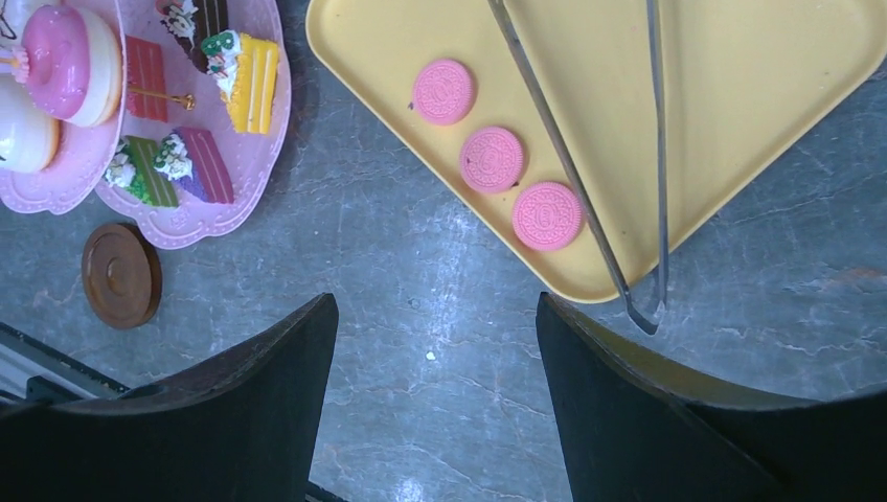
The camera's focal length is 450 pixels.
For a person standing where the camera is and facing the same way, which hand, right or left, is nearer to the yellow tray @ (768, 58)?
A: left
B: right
B
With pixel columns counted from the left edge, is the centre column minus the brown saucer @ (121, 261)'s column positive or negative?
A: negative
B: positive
B
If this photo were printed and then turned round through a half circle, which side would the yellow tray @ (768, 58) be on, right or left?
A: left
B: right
A
